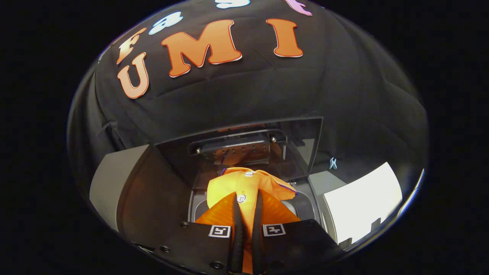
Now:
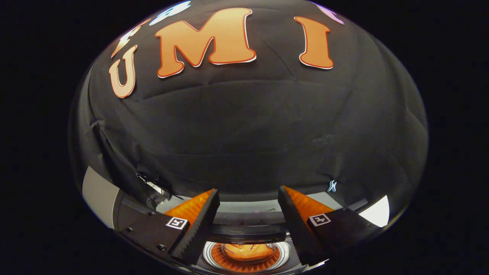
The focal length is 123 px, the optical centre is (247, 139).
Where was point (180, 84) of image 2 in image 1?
[188, 81]
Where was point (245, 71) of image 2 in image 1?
[235, 66]
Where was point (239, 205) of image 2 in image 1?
hidden
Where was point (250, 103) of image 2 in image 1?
[243, 89]
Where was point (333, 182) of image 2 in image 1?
[333, 160]
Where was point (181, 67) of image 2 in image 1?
[188, 68]
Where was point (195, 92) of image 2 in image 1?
[200, 85]
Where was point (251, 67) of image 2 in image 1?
[239, 63]
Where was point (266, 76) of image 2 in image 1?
[251, 69]
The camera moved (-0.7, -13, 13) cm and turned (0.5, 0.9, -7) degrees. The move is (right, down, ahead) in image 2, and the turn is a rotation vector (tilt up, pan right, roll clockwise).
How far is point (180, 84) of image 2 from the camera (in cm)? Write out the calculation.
In image 1: (188, 81)
Lens distortion: too large to triangulate
Depth by eye: about 38.6 cm
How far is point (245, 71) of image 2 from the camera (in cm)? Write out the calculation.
In image 1: (235, 66)
Lens distortion: too large to triangulate
Depth by eye: about 37.4 cm
